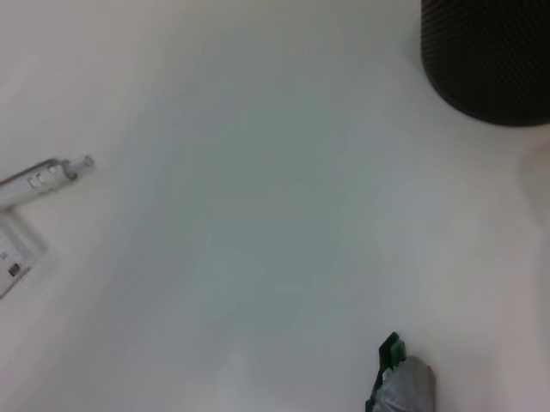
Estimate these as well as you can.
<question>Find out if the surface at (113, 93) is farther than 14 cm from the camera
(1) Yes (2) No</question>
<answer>1</answer>
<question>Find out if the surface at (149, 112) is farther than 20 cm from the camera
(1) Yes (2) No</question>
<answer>1</answer>
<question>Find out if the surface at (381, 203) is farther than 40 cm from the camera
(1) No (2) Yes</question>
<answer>1</answer>
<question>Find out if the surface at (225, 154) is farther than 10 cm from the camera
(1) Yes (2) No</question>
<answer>1</answer>
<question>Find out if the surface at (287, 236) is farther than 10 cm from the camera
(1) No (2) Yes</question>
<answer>2</answer>
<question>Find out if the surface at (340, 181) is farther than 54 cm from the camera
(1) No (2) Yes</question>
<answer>1</answer>
